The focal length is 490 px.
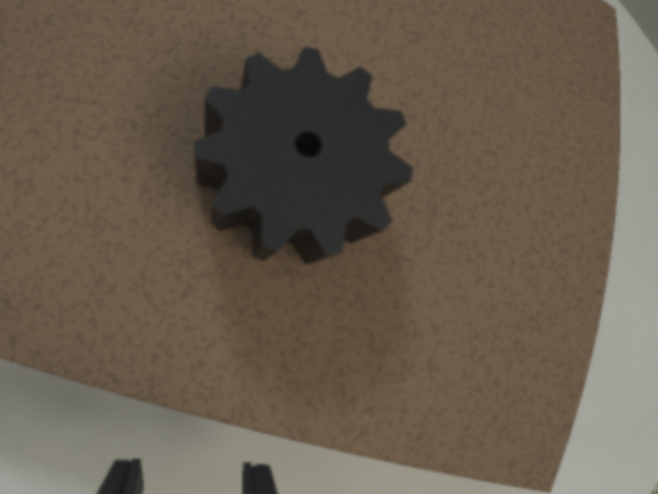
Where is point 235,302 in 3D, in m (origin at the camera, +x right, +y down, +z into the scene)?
(-0.023, 0.014, 0.117)

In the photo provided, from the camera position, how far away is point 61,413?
127 mm

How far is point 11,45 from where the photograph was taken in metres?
0.11

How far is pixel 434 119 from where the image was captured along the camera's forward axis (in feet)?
0.45

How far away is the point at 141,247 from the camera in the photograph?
0.371 feet

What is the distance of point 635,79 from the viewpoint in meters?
0.20

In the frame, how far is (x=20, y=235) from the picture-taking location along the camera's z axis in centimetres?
10.6

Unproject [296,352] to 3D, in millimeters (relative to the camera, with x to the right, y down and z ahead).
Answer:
(-8, 26, 120)

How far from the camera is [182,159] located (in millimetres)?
118

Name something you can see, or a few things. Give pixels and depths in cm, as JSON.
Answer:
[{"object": "gear", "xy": [288, 176], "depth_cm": 10.0}, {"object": "box", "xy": [91, 116], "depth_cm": 11.4}]

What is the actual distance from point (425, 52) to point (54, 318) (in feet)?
0.42

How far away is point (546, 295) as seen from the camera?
0.14 metres
